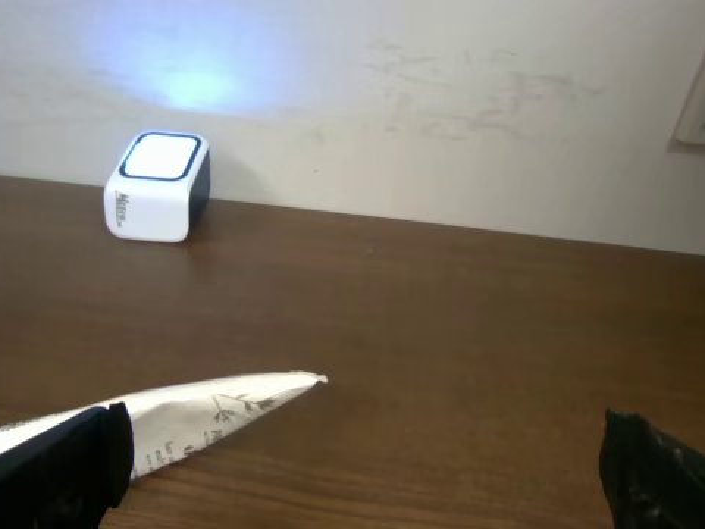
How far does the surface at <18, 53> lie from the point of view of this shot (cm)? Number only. 57.7
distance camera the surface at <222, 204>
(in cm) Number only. 62.6
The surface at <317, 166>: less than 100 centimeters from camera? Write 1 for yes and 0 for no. 1
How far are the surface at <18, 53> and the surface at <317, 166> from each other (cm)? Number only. 38.9
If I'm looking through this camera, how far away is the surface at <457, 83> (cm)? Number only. 54.8
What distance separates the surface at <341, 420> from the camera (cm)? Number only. 32.4
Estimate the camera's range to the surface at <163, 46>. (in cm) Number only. 55.8
